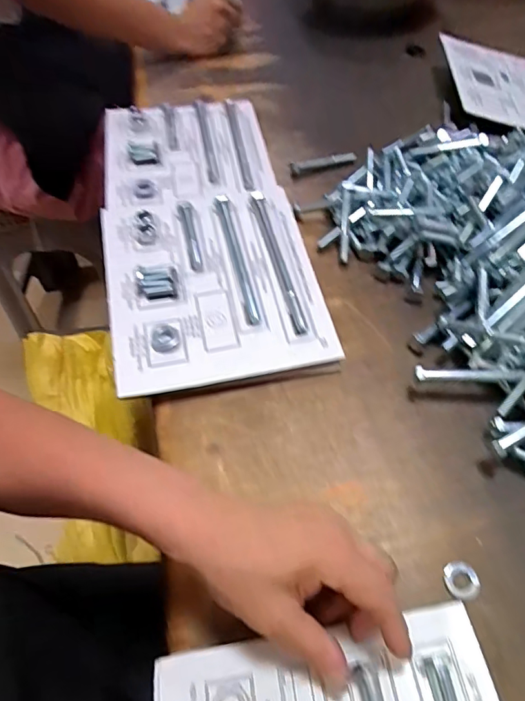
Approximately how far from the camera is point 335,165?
604 mm

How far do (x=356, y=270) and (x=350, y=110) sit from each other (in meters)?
0.426

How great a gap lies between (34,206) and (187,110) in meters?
0.347

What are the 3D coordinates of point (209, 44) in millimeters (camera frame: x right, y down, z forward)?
(-80, -472, 787)

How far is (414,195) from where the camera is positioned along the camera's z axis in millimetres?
519

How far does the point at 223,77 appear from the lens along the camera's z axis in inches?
31.43

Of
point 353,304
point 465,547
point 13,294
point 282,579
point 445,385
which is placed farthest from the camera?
point 13,294

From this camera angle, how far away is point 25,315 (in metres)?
1.166

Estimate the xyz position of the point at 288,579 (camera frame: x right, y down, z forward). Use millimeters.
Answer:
(14, 121, 243)

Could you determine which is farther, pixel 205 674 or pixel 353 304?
pixel 353 304

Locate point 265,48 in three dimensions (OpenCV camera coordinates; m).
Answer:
(0.007, -0.510, 0.857)

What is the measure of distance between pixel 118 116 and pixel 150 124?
0.045 metres

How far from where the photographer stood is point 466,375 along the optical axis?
0.389 meters

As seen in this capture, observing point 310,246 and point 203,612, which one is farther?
point 310,246

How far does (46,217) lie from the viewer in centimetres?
90.8

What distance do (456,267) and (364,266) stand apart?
0.090m

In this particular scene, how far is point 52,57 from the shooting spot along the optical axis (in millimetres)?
731

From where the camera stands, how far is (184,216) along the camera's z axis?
1.673 ft

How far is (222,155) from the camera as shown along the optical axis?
2.016 ft

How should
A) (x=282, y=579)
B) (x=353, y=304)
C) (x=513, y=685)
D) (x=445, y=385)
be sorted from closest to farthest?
1. (x=282, y=579)
2. (x=513, y=685)
3. (x=445, y=385)
4. (x=353, y=304)

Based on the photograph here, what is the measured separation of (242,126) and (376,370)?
0.400 m

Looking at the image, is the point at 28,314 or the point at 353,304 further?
the point at 28,314

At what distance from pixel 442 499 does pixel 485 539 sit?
0.130 ft
